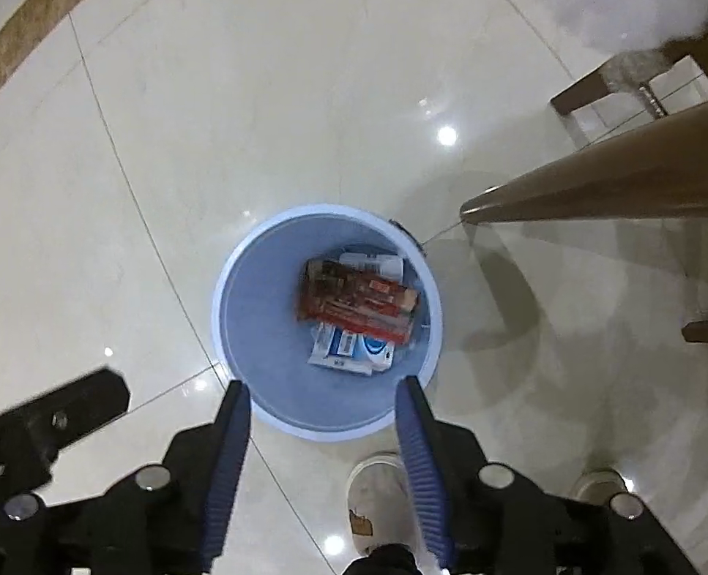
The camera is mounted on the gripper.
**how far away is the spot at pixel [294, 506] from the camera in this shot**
Around 69.6 centimetres.

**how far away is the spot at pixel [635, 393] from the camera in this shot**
Around 58.8 centimetres.

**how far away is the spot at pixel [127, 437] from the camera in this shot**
Around 76.2 centimetres.

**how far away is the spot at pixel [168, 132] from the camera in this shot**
Around 73.5 centimetres.

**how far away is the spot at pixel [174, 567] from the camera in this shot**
Around 6.0 centimetres.

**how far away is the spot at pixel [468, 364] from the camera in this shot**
Around 64.2 centimetres.

